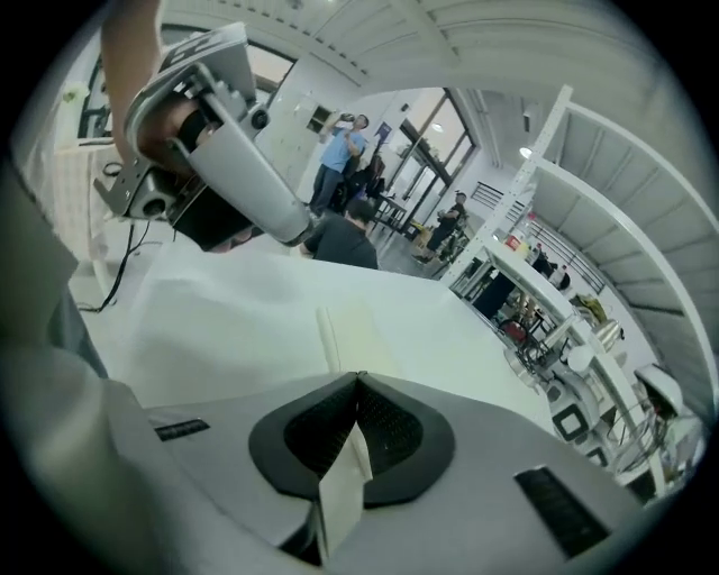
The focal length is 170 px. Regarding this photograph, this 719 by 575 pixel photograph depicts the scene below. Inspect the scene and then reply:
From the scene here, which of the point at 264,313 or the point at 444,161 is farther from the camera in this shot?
the point at 444,161

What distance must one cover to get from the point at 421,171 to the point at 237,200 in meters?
5.42

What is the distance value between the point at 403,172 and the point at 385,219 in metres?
1.45

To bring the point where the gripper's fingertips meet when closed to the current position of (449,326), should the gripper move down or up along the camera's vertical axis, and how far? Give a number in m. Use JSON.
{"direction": "down", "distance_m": 0.035}

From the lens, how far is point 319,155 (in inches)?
90.12

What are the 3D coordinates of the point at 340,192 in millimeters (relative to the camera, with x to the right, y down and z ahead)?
(-371, -1857, 3021)

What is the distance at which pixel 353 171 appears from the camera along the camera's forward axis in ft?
8.81

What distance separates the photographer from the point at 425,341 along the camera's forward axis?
25.9 centimetres

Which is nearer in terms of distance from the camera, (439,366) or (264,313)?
(264,313)

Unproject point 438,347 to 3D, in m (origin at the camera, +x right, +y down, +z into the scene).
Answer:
(0.134, 0.101, 0.266)

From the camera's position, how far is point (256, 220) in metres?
0.08

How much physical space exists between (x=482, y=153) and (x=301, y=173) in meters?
5.60

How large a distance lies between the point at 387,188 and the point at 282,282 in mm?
4730

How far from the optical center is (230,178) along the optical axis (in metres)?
0.06

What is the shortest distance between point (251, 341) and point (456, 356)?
1.029ft

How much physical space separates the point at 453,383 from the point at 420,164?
533.9 cm

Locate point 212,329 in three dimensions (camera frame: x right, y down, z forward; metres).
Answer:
(-0.122, 0.034, 0.113)

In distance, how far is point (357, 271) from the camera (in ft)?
1.10

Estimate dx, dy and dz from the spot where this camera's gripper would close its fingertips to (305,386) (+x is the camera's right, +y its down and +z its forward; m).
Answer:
(-0.037, 0.025, 0.014)

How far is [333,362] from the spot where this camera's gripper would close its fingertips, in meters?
0.05

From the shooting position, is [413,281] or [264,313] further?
[413,281]

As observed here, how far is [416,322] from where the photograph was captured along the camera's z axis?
295mm

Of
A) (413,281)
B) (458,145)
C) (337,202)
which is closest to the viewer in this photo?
(413,281)

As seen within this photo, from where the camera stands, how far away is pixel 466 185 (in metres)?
4.48

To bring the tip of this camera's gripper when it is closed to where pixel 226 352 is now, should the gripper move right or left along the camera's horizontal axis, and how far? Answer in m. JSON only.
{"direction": "left", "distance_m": 0.097}

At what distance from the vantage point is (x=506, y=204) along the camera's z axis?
0.49 meters

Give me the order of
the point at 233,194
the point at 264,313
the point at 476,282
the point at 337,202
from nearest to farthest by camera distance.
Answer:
the point at 233,194 < the point at 264,313 < the point at 476,282 < the point at 337,202
